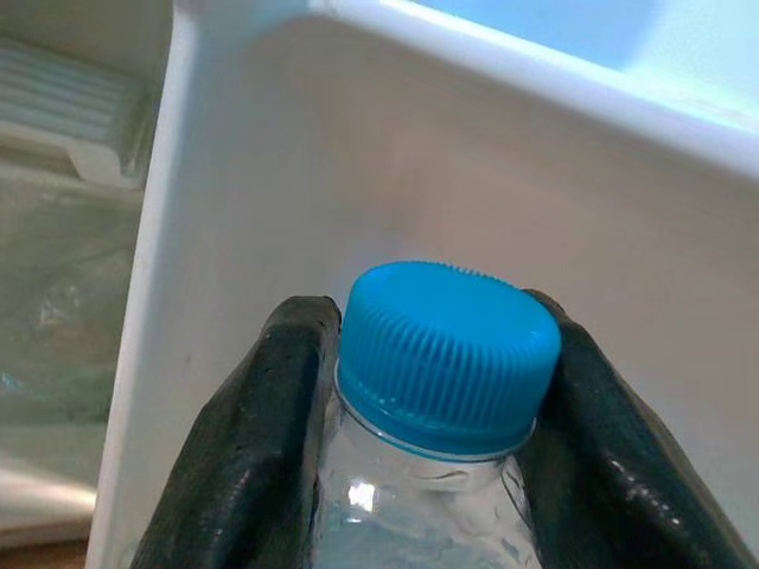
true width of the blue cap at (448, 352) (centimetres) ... 3.0
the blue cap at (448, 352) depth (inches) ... 2.3
